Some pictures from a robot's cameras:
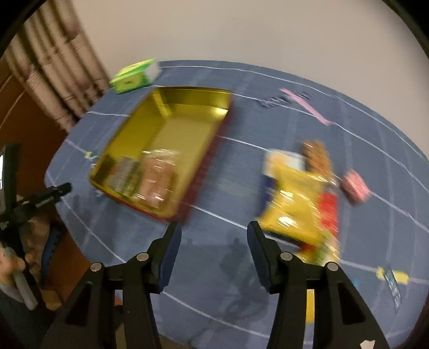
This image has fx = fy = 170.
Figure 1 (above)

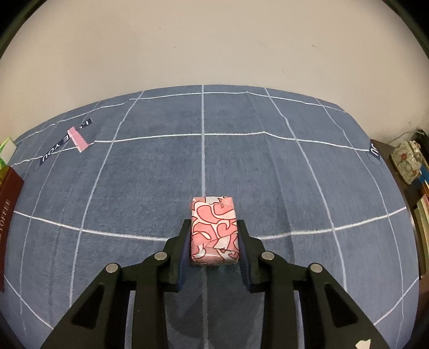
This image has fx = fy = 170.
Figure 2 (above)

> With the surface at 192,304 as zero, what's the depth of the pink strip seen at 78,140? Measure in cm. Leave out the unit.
10.8
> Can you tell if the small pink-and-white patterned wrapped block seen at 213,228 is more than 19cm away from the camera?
no
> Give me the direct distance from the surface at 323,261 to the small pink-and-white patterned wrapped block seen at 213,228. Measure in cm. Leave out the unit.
10.2
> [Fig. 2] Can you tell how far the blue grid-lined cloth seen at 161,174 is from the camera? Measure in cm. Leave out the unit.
15.9
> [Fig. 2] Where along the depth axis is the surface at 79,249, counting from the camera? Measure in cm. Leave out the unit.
10.9
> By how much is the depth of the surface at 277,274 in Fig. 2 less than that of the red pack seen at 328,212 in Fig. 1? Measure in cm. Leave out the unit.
11.3
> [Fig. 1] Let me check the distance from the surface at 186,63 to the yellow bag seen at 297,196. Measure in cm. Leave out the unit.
51.2
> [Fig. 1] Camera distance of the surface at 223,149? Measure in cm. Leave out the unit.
26.0
